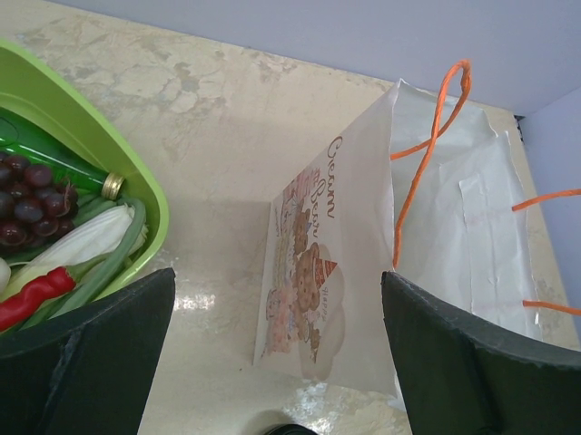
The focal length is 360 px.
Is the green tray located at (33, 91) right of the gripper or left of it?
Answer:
left
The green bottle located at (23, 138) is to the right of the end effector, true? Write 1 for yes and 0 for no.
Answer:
0
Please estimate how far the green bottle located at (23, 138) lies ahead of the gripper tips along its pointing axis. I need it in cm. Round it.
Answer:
approx. 20 cm
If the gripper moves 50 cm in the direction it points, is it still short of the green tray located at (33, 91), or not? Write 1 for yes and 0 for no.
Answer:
0
